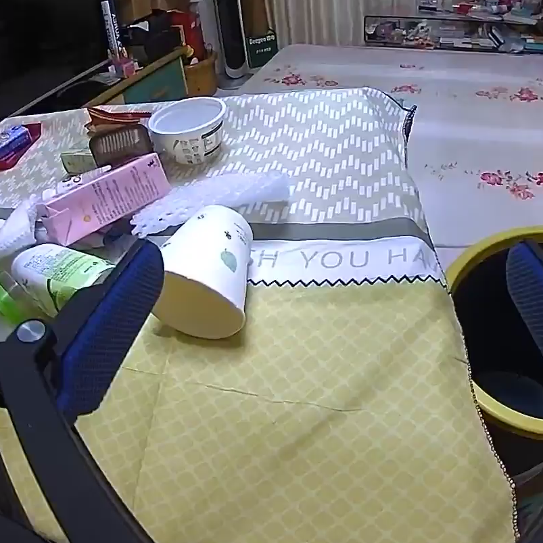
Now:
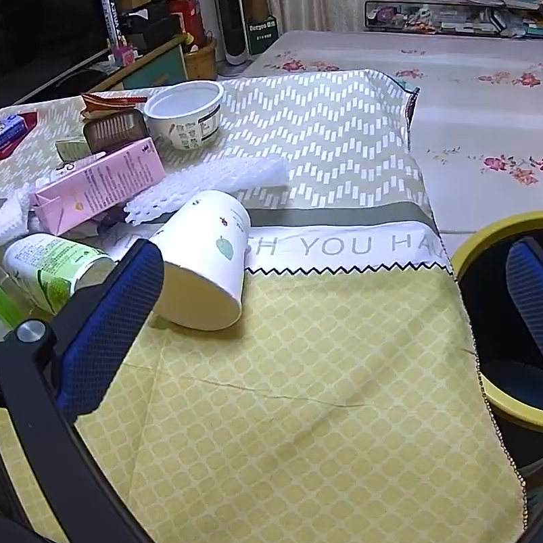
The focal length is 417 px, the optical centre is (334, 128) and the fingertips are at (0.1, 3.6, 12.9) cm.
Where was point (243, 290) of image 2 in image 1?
[246, 301]
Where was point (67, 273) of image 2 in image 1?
[77, 282]
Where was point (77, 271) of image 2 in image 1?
[86, 281]
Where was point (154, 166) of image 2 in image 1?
[159, 180]
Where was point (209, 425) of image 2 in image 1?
[214, 428]
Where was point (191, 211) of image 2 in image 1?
[196, 225]
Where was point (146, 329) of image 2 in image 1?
[151, 335]
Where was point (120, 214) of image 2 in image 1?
[126, 226]
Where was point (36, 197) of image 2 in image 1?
[45, 209]
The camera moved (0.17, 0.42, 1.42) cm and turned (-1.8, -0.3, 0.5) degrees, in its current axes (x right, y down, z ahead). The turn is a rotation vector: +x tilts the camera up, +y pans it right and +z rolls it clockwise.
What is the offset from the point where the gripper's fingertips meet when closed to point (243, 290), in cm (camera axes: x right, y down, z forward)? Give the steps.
In image 1: (246, 301)
Lens distortion: too large to triangulate
Estimated depth ≈ 27.3 cm
Right of the camera ≈ -6.4 cm
Down from the camera ≈ 11.4 cm
Offset = (right, down, depth) - fingertips = (-6.4, 11.4, 27.3) - (0.1, 3.6, 12.9) = (-6.5, 7.8, 14.4) cm
Would the fingertips close on that exact spot? no
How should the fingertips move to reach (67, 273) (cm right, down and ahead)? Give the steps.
In image 1: (77, 282)
Lens distortion: too large to triangulate
Estimated depth ≈ 21.4 cm
Right of the camera ≈ -17.0 cm
Down from the camera ≈ 9.3 cm
Offset = (right, down, depth) - fingertips = (-17.0, 9.3, 21.4) - (0.1, 3.6, 12.9) = (-17.1, 5.7, 8.5) cm
Would the fingertips close on that exact spot? no
